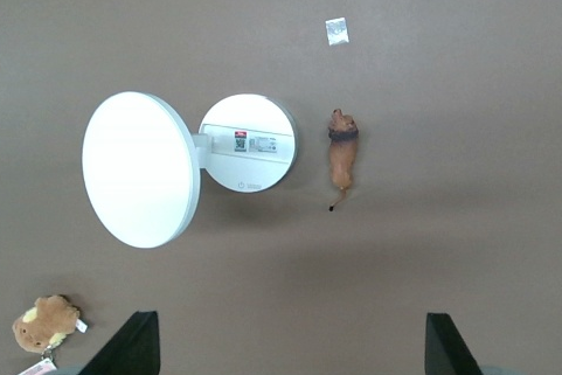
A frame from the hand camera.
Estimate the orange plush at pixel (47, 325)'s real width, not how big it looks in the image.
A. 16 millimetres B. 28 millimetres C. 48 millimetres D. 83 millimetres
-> D
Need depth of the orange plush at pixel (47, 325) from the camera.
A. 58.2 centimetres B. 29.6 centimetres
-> A
